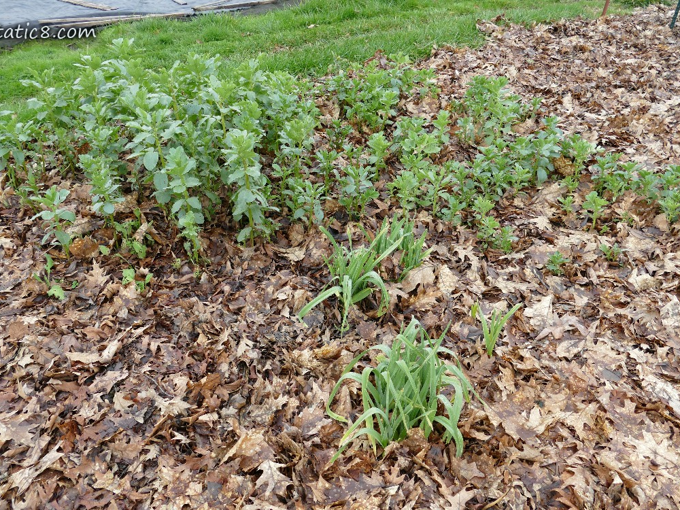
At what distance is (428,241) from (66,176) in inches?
125

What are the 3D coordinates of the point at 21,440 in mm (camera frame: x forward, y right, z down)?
(2454, -1613, 938)

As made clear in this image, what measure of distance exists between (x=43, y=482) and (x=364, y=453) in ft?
5.05

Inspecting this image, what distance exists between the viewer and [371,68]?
17.6 ft

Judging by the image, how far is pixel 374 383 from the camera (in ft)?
9.53

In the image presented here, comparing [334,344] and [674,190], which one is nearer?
[334,344]

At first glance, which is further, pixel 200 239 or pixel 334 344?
pixel 200 239

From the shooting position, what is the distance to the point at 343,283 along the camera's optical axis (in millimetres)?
3072

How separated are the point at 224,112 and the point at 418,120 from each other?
1.73 m

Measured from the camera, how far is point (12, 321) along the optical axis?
3049 mm

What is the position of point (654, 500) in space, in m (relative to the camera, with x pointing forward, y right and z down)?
(2.24, 1.44, 1.13)

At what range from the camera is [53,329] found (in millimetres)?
3017

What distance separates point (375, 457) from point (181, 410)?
42.3 inches

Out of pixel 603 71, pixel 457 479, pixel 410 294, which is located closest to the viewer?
pixel 457 479

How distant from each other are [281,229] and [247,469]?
205 centimetres

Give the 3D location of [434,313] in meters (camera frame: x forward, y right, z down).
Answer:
(3.29, 0.64, 0.40)

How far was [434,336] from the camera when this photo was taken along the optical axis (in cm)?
315

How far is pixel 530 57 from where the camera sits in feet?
23.6

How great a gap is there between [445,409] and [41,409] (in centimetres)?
218

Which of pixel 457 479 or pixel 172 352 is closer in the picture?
pixel 457 479

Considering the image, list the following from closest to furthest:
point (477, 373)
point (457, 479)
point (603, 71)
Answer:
1. point (457, 479)
2. point (477, 373)
3. point (603, 71)

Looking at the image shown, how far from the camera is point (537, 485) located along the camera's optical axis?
234cm

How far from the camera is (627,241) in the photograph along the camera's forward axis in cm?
387
